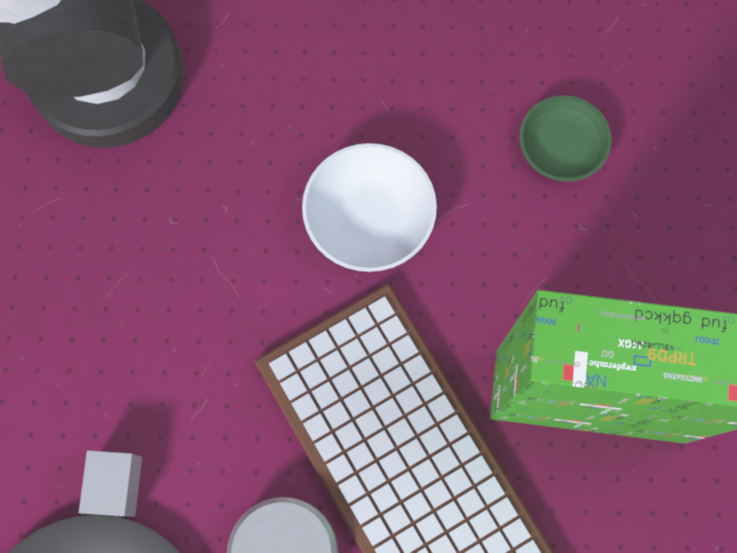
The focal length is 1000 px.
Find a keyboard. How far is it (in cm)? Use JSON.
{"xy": [394, 437], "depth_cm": 80.7}
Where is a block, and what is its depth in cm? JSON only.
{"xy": [110, 484], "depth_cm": 78.1}
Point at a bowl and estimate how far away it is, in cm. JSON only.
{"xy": [369, 207], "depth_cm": 86.8}
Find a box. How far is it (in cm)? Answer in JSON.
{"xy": [619, 368], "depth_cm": 61.0}
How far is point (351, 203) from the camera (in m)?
0.869
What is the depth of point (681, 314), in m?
0.618
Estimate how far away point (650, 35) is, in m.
0.909
